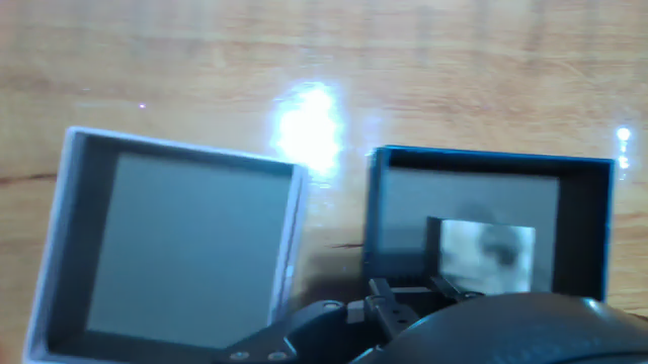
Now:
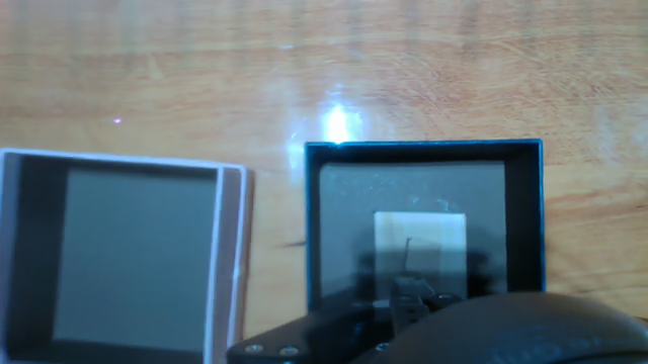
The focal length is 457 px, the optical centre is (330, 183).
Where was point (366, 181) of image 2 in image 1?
[423, 187]
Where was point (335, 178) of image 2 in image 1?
[393, 182]
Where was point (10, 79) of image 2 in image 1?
[64, 53]
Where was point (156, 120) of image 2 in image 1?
[216, 109]
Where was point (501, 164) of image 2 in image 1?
[556, 180]
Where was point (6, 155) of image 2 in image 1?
[75, 134]
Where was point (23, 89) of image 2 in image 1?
[78, 65]
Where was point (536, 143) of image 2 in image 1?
[607, 162]
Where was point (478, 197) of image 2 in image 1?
[531, 211]
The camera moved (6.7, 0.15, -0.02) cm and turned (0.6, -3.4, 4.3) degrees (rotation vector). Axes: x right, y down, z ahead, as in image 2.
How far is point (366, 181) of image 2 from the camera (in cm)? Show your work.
Same point in image 1: (423, 187)
Lens distortion: small
With the camera's turn undone = (423, 187) rotated by (-0.6, 3.4, -4.3) degrees = (452, 184)
Disparity in x = 452 - 366 = 86 px
Pixels from centre = 452 - 330 = 122 px
Depth = (focal length * move right - pixels from centre * move ahead) / disparity = (457 * 6.7 - 122 * (-0.02)) / 86 = (3061.9 - (-2.44)) / 86 = 3064.34 / 86 = 35.6 cm
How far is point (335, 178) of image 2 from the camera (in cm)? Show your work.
Same point in image 1: (393, 182)
Lens distortion: small
With the camera's turn undone = (393, 182) rotated by (-0.6, 3.4, -4.3) degrees = (421, 181)
Disparity in x = 421 - 335 = 86 px
Pixels from centre = 421 - 330 = 91 px
Depth = (focal length * move right - pixels from centre * move ahead) / disparity = (457 * 6.7 - 91 * (-0.02)) / 86 = (3061.9 - (-1.82)) / 86 = 3063.72 / 86 = 35.6 cm
